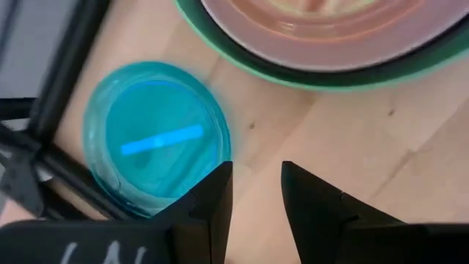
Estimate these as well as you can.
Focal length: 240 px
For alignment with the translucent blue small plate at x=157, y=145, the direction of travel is left.
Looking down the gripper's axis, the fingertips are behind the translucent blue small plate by 5 inches.
